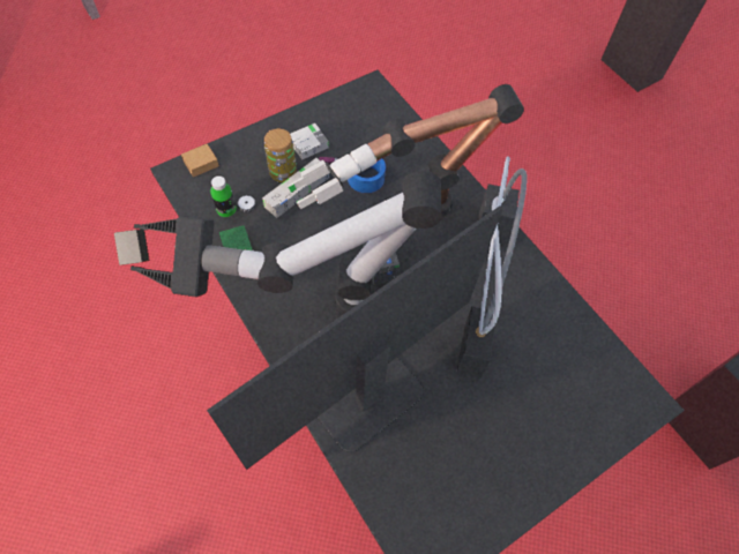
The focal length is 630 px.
Of the jar at pixel (280, 155) and the monitor at pixel (356, 358), the more distant from the viewpoint is the jar.
From where the picture was taken, the spot at (219, 539) is about 2.04 meters away.
The estimated depth of the spot at (133, 381) from the camera is 2.29 meters.
The box at pixel (200, 159) appears at a camera distance of 1.62 meters.
The distance of the box at pixel (200, 159) from the monitor at pixel (356, 358) is about 0.78 meters.
The real-world distance between the jar at pixel (280, 155) and the spot at (219, 539) is approximately 1.28 meters.
